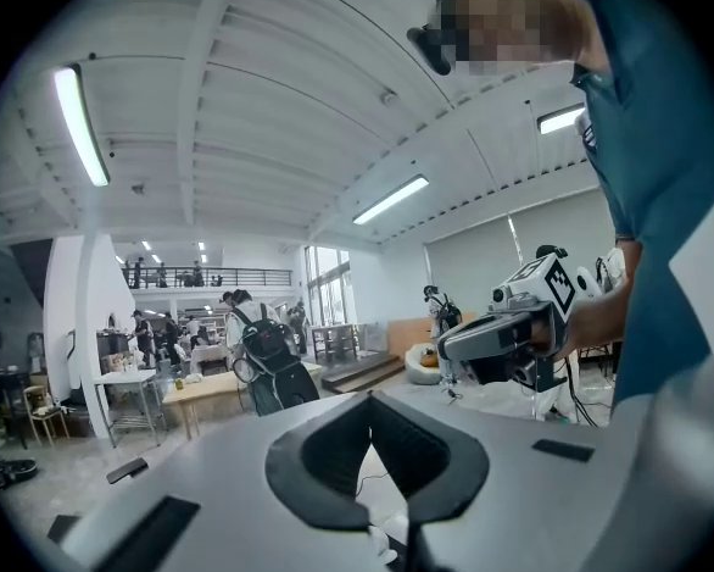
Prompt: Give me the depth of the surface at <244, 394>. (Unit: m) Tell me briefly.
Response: Somewhere near 1.26 m.

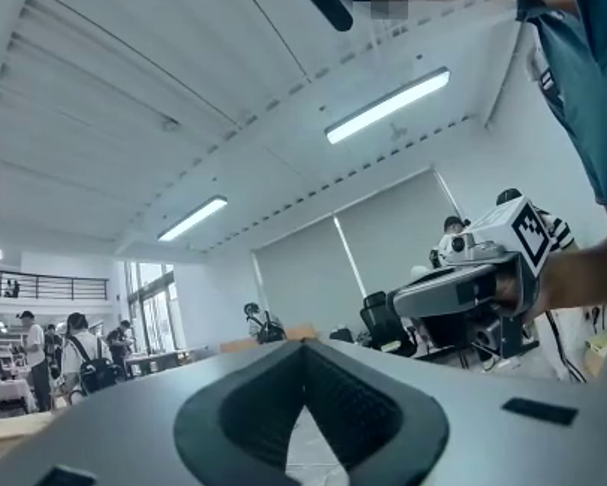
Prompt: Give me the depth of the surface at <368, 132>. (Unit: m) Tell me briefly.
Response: Somewhere near 2.40 m.

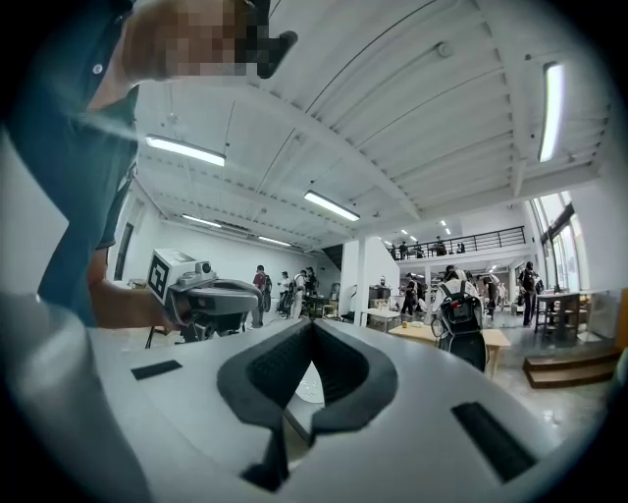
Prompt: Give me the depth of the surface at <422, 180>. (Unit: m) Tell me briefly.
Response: Somewhere near 1.88 m.

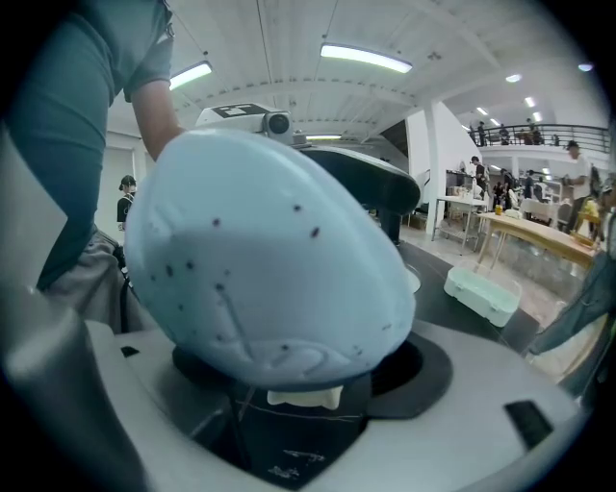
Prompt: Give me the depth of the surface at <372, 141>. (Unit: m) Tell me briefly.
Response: Somewhere near 4.14 m.

